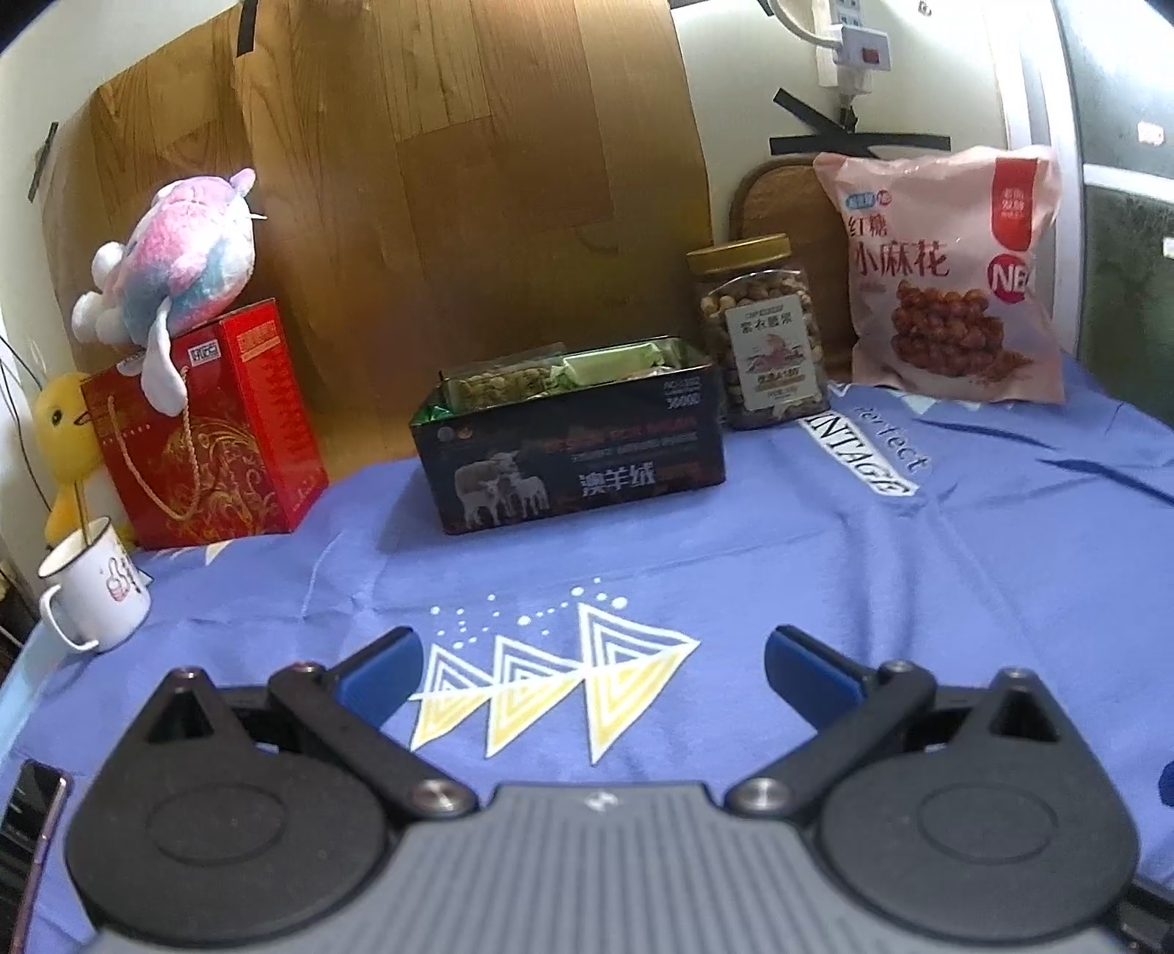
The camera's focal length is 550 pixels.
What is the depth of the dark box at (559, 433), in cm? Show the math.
Real size ≈ 20.2 cm
Edge pixels: (421, 459), (719, 404)
Apparent size = √((719 − 421)² + (459 − 404)²) = 303 px
Depth = focal length × real size ÷ apparent size = 550 × 20.2 ÷ 303 = 36.7 cm
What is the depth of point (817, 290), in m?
0.477
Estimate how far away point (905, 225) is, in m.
0.371
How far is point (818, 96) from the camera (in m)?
0.395
